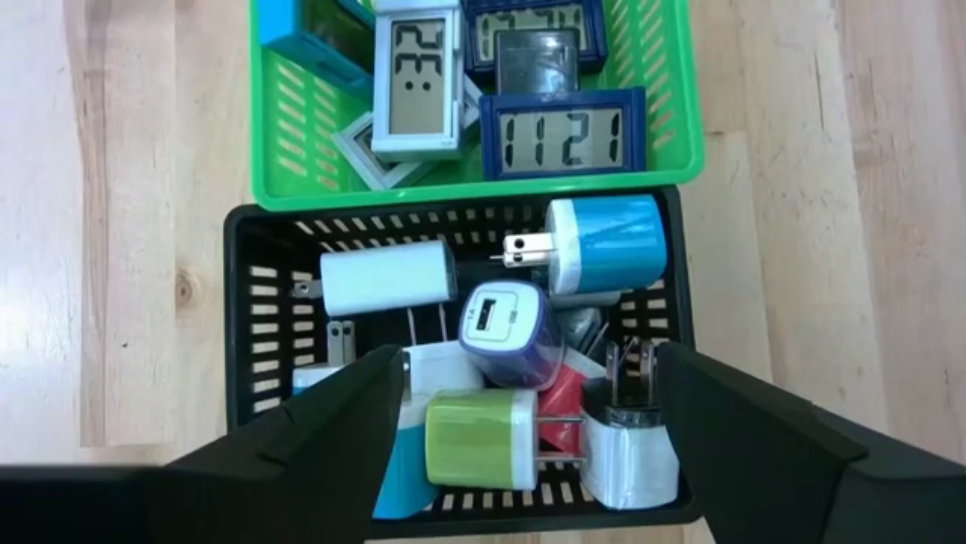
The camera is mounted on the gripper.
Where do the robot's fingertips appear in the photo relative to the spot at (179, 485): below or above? above
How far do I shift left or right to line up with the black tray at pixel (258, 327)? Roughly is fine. 9 cm left
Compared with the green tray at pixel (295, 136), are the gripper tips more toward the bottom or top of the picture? bottom
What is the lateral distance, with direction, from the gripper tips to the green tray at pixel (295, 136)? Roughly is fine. 8 cm left
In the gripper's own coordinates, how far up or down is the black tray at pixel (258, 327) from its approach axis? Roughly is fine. 2 cm down
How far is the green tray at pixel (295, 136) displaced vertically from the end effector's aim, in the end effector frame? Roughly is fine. 4 cm up
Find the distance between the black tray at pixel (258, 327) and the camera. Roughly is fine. ~18 cm
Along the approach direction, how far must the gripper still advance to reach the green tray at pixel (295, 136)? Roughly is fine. ~9 cm
